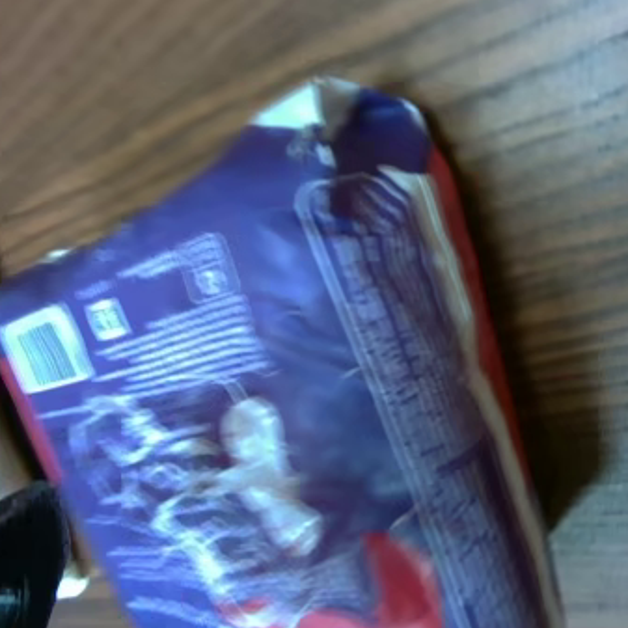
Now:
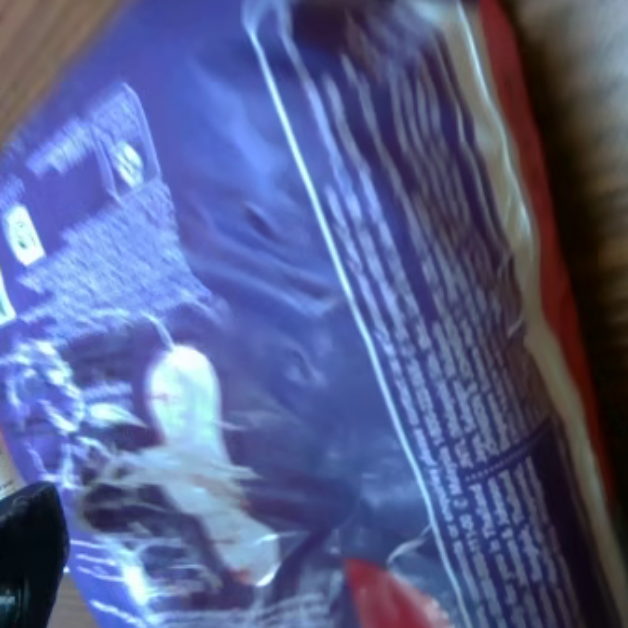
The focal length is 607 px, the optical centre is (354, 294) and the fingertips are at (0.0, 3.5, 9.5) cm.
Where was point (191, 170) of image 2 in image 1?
[257, 288]
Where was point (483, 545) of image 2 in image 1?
[447, 515]
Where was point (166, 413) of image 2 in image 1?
[237, 445]
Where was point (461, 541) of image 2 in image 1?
[433, 514]
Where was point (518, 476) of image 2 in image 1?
[467, 471]
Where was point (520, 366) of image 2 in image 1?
[466, 402]
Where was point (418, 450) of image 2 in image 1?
[406, 459]
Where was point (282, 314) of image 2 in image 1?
[320, 378]
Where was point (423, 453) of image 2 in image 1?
[409, 461]
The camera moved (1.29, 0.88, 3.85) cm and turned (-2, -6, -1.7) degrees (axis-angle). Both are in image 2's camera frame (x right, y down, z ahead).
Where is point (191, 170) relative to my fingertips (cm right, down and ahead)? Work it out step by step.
In image 1: (257, 288)
Lens distortion: small
Corrected for the turn = (257, 288) rotated by (2, 6, 1.7) degrees = (322, 265)
Disparity in x = 322 - 191 = 131 px
Pixels from centre = 322 - 354 = -32 px
Depth = (focal length * move right - pixels from centre * move ahead) / disparity = (607 * 1.29 - (-32) * 3.85) / 131 = (783.03 - (-123.2)) / 131 = 906.23 / 131 = 6.9 cm
Right of the camera = (x - centre x) * depth / focal length = (191 - 354) * 6.9 / 607 = -1.9 cm
Down from the camera = (y - centre y) * depth / focal length = (170 - 294) * 6.9 / 607 = -1.4 cm
From the fingertips = (right, down, depth) - fingertips = (-1.9, -1.4, 6.9) - (0.0, 3.5, 9.5) = (-1.9, -4.9, -2.6) cm
Between the fingers? no
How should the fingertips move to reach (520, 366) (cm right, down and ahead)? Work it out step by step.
In image 1: (466, 402)
Lens distortion: small
Corrected for the turn = (466, 402) rotated by (2, 6, 1.7) degrees = (529, 387)
Disparity in y = 387 - 366 = 21 px
Pixels from centre = 387 - 294 = 93 px
Depth = (focal length * move down - pixels from centre * move ahead) / disparity = (607 * 0.88 - 93 * 3.85) / 21 = (534.16 - 358.05) / 21 = 176.11 / 21 = 8.4 cm
Right of the camera = (x - centre x) * depth / focal length = (520 - 354) * 8.4 / 607 = 2.3 cm
Down from the camera = (y - centre y) * depth / focal length = (366 - 294) * 8.4 / 607 = 1.0 cm
From the fingertips = (right, down, depth) - fingertips = (2.3, 1.0, 8.4) - (0.0, 3.5, 9.5) = (2.3, -2.5, -1.1) cm
Between the fingers? no
